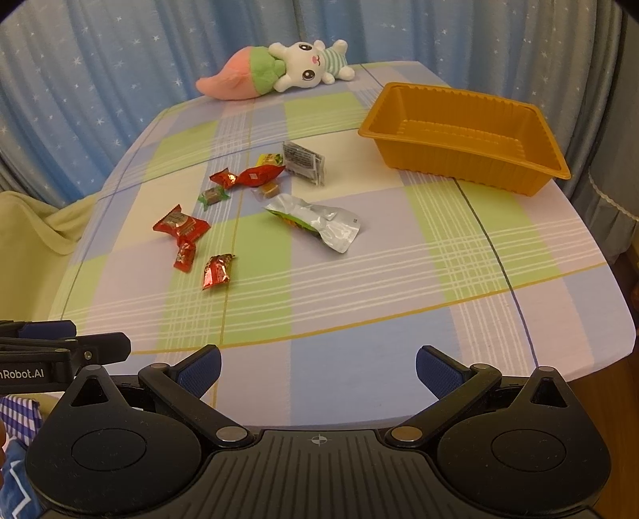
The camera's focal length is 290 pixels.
What is the distance between the point at x=384, y=77 and the point at x=204, y=242, measured point to point in centimetres?
=> 58.7 centimetres
Distance of the point at x=574, y=291 from the lens in centimetres?
=> 23.7 centimetres
Find the distance between the point at x=204, y=242 and the camera. Measure in centimetres.
=> 36.5 centimetres
Where along the depth axis is the point at x=83, y=222, counting from the camera in centimetres?
=> 95.4 centimetres
Guess how far the point at x=384, y=77 is from the lens. Measure in centimetres.
=> 60.1 centimetres
If I drew a straight line from the point at x=574, y=291 to the point at x=83, y=222, how long would it be in centimetres?
=> 145.6 centimetres
